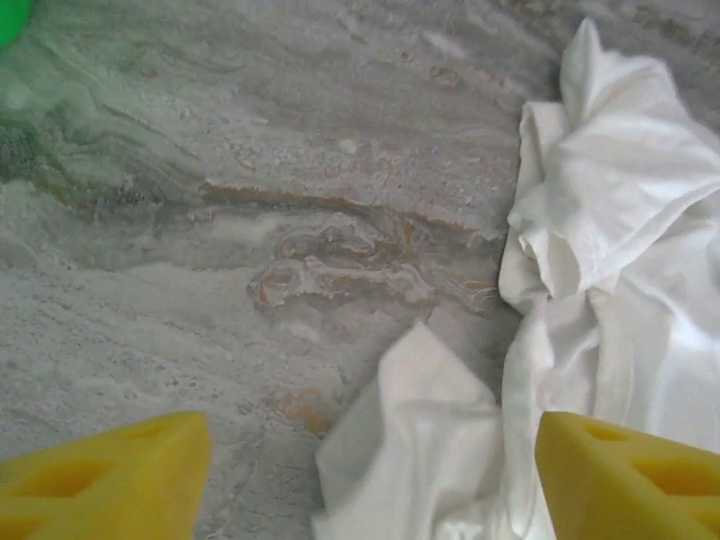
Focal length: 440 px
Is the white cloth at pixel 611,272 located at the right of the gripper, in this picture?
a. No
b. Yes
b
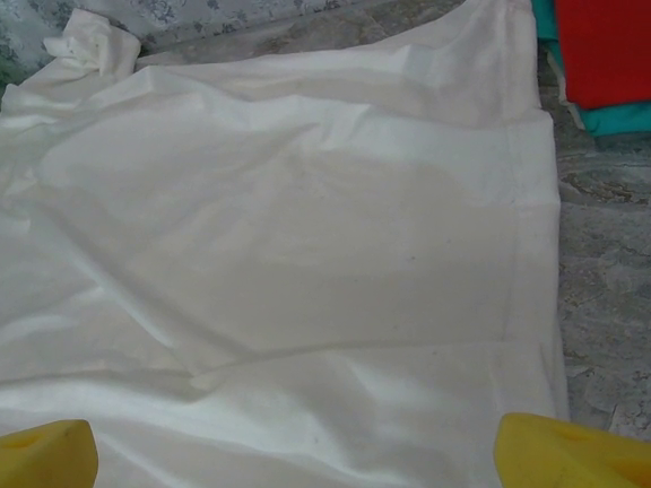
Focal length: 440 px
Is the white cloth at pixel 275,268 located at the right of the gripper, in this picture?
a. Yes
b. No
b
